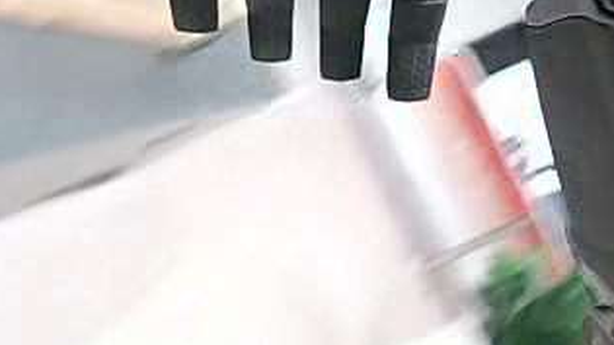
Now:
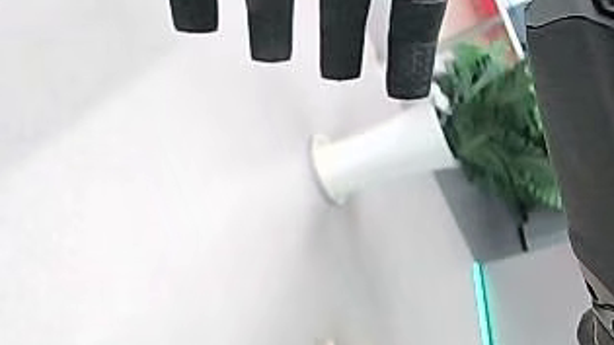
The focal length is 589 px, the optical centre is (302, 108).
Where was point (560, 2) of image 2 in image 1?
on the gripper
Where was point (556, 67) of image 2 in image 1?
on the gripper
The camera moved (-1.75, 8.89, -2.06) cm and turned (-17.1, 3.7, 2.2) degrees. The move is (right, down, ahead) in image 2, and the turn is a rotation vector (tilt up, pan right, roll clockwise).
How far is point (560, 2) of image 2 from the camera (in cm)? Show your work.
Same point in image 1: it moves with the camera, so can't triangulate
Depth ≈ 6.8 cm
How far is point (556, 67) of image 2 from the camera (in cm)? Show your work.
Same point in image 1: it moves with the camera, so can't triangulate
Depth ≈ 7.3 cm
